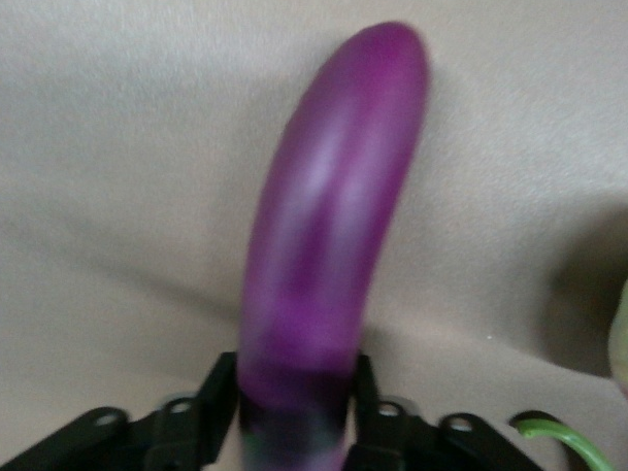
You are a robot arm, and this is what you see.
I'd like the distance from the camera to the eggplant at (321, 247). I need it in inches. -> About 4 inches from the camera.
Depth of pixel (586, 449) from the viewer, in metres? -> Its depth is about 0.14 metres.
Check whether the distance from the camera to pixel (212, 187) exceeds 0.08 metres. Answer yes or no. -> yes
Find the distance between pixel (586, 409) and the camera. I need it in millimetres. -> Estimated at 149 millimetres.
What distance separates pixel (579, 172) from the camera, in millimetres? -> Its depth is about 129 millimetres.
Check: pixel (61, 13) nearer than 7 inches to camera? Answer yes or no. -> yes
